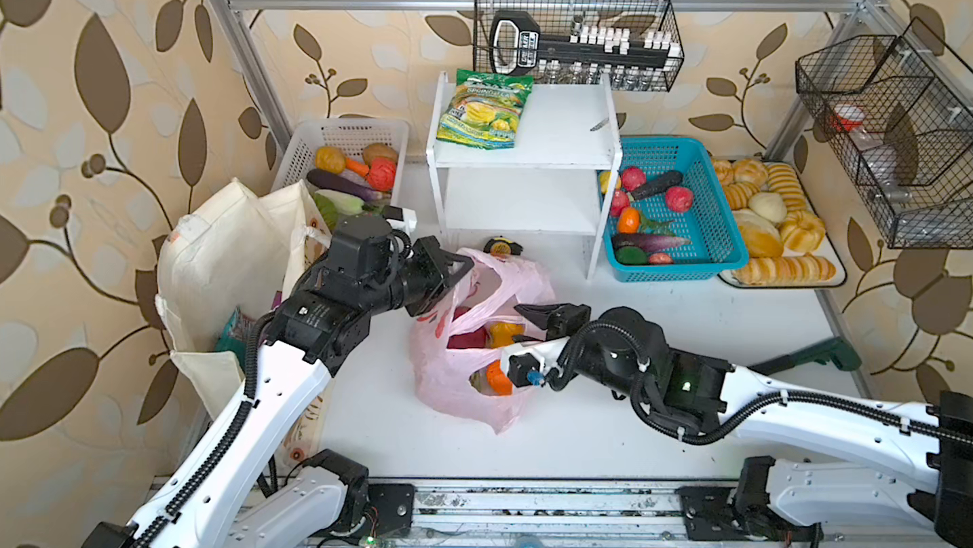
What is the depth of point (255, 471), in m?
0.445
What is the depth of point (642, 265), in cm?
99.4
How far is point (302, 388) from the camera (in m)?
0.469
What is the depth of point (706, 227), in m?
1.044
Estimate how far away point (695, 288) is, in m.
0.991
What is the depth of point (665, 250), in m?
1.059
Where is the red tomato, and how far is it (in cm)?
(382, 172), 109.1 cm
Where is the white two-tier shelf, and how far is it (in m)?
(544, 186), 0.962 m
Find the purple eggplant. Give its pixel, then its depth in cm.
(321, 179), 113.6 cm
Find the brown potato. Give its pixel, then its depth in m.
(327, 160), 1.139 m
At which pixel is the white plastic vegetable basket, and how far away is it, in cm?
(296, 162), 111.5 cm
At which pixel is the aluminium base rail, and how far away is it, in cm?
(457, 531), 73.9 cm
